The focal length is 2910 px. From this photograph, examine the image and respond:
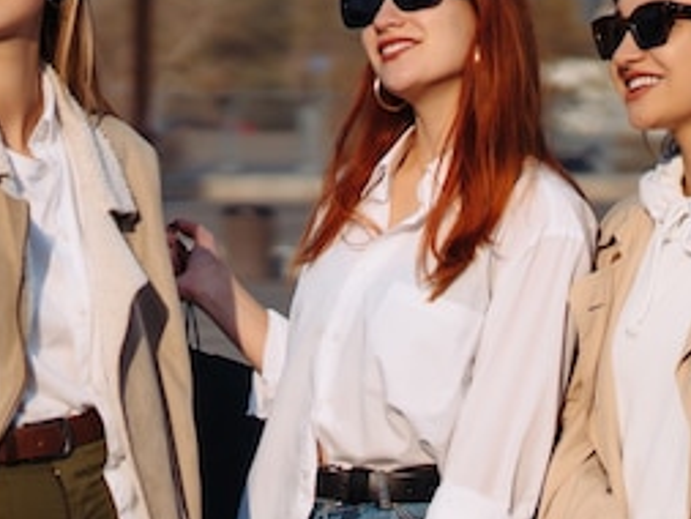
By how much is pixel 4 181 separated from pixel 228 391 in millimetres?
691

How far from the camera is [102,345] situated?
3.70m

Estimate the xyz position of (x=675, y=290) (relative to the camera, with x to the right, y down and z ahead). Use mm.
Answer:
(439, 42, 3860)

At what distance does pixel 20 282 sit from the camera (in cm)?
363

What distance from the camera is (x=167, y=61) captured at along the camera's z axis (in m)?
79.7

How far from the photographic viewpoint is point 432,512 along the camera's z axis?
3.86 m

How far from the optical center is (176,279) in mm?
4155

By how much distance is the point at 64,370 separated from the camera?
3.69 meters

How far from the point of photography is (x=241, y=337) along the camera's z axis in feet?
14.6

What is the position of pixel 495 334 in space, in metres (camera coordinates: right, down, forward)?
(0.20, 0.10, 3.91)

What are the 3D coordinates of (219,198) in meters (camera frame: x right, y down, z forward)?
(-1.65, -0.81, 38.09)

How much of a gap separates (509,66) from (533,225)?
250 mm

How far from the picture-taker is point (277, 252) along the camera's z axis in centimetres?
2445

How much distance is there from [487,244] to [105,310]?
58cm

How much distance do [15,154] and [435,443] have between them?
695mm

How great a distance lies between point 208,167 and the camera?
4727cm

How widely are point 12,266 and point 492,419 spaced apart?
688mm

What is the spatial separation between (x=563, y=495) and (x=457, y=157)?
51 cm
